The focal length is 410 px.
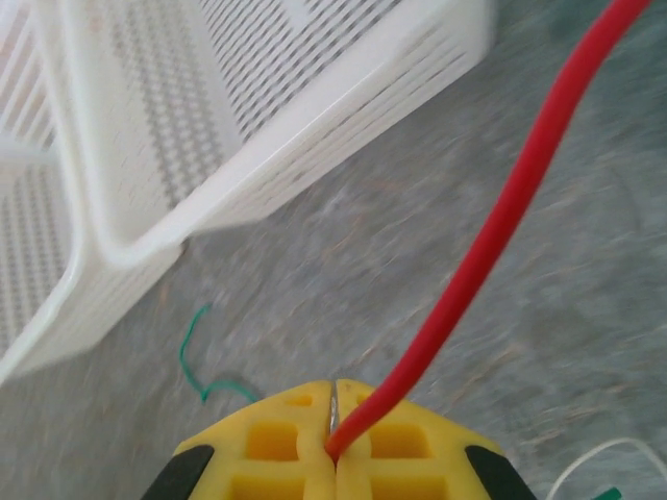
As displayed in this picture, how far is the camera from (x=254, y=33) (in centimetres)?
32.2

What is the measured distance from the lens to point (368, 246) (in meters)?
0.25

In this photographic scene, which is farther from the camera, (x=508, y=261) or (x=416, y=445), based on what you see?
(x=508, y=261)

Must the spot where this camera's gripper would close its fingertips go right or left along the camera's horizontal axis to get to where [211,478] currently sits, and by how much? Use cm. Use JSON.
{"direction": "left", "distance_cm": 1.8}

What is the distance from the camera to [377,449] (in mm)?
72

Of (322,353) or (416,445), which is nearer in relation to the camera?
(416,445)

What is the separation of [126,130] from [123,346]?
24.3 cm

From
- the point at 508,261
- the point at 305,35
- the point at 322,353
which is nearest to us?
the point at 508,261

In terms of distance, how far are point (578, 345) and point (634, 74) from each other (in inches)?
4.87

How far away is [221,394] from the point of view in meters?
0.32

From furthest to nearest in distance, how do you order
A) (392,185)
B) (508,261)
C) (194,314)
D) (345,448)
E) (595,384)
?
(194,314)
(392,185)
(508,261)
(595,384)
(345,448)

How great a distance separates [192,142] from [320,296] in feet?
0.48

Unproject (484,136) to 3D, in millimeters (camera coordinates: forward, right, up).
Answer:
(217, 78, 59)

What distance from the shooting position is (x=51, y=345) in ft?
1.18

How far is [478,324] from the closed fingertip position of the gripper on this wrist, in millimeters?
138

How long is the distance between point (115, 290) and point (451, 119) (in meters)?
0.29

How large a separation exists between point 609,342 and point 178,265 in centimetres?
32.6

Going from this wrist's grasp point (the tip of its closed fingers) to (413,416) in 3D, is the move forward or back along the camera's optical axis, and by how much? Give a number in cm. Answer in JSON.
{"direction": "back", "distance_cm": 2.1}

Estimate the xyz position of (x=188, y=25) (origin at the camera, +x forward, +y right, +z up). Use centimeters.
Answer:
(35.1, -13.0, 19.2)

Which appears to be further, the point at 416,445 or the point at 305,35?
the point at 305,35

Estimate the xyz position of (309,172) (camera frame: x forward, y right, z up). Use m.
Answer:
(0.245, -0.017, 0.045)

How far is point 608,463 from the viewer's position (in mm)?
174

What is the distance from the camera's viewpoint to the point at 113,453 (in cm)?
41.0

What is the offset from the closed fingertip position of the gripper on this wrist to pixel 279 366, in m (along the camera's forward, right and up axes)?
(0.195, -0.041, -0.049)

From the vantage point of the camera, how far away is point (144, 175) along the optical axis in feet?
0.86

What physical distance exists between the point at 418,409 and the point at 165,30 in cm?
36.6

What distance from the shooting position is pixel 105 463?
0.42 meters
